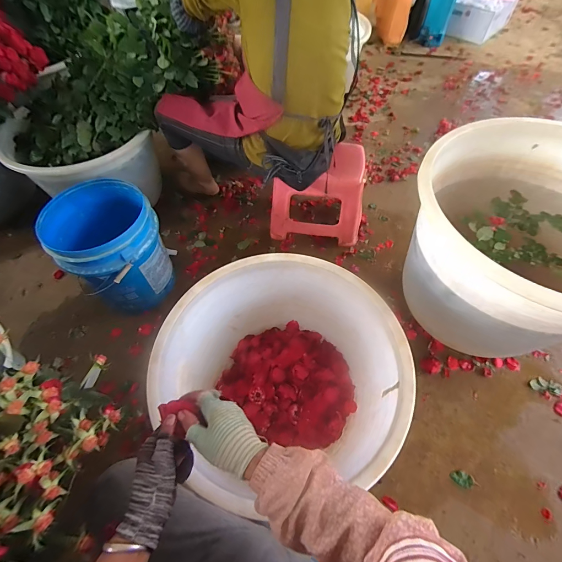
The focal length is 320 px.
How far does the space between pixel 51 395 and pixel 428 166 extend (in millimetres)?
879

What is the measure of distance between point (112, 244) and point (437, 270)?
2.816 ft

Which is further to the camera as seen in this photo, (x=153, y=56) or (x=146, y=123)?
(x=146, y=123)

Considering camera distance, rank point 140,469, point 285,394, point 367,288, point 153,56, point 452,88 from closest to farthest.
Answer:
point 140,469 → point 367,288 → point 285,394 → point 153,56 → point 452,88

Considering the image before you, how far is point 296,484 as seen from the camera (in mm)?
346

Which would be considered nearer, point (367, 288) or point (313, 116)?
point (367, 288)

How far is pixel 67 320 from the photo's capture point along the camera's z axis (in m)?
1.087

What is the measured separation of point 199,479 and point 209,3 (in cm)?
109.2

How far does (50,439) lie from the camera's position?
43.2 centimetres

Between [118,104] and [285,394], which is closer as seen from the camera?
[285,394]

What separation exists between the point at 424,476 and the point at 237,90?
123.4 cm

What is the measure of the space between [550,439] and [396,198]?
3.304ft

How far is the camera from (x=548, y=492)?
2.805 feet

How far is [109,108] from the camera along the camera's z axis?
1060 millimetres

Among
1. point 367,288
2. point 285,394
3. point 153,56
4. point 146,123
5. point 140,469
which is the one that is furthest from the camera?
point 146,123

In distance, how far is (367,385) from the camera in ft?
2.693

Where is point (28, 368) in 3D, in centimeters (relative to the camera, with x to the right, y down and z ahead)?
(-33.2, 11.6, 41.5)

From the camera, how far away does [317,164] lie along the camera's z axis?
966mm

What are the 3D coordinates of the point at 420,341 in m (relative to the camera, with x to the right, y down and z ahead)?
(0.462, 0.202, 1.043)

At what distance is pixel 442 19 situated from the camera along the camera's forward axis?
2026 millimetres

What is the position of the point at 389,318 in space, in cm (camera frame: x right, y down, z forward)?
(24.5, 8.4, 71.0)

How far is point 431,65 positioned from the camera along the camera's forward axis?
80.56 inches

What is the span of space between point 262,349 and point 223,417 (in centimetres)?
56.6
